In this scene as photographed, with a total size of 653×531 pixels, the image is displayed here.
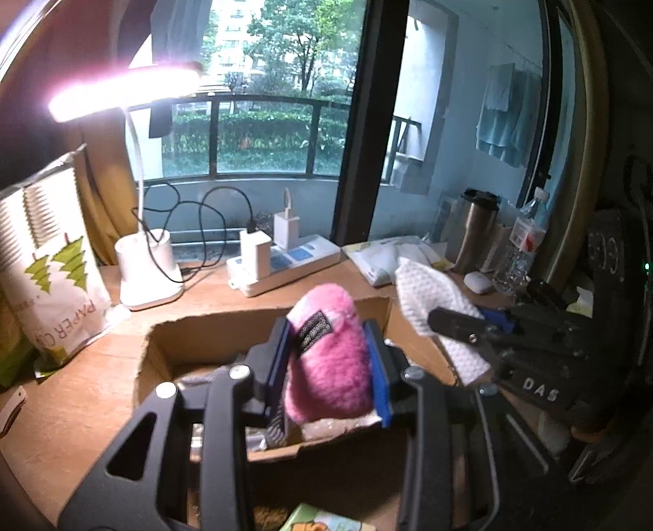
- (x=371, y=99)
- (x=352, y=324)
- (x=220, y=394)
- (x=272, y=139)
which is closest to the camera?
(x=220, y=394)

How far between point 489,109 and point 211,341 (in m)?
2.088

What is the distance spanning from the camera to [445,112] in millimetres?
1769

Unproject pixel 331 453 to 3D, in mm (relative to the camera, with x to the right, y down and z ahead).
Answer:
(6, 171, 177)

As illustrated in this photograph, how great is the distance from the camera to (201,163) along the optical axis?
0.436 meters

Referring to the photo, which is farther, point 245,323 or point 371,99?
point 371,99

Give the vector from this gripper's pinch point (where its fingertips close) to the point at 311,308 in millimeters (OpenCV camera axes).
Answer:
(-6, -13, -12)

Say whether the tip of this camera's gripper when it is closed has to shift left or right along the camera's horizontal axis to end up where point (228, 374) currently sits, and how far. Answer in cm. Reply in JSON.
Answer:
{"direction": "left", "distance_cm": 3.3}

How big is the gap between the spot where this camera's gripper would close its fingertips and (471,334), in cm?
9.2

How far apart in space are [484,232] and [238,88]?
0.565 meters

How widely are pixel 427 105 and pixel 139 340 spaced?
2389 mm

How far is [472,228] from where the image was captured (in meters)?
0.421

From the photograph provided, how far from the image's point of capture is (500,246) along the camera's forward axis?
0.429 metres

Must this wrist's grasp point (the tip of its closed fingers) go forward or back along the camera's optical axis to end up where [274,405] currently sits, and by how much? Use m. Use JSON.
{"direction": "back", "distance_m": 0.056}

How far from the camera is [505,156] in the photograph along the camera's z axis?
1.276 meters

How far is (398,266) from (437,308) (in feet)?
0.854

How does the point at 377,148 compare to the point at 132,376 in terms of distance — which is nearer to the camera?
the point at 132,376

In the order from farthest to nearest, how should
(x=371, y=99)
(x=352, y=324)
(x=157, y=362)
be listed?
1. (x=371, y=99)
2. (x=157, y=362)
3. (x=352, y=324)

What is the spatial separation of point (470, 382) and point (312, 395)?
4.51 inches

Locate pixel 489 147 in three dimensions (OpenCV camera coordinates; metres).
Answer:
(1.229, -0.866, 1.423)

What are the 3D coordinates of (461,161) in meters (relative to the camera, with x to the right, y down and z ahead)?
(1.215, -0.906, 1.851)

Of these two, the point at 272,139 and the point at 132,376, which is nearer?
the point at 132,376

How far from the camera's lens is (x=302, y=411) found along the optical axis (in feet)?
0.317

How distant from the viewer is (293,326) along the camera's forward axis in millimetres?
115

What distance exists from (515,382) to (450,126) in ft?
8.131

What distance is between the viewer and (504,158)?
50.85 inches

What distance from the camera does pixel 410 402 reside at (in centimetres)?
6.9
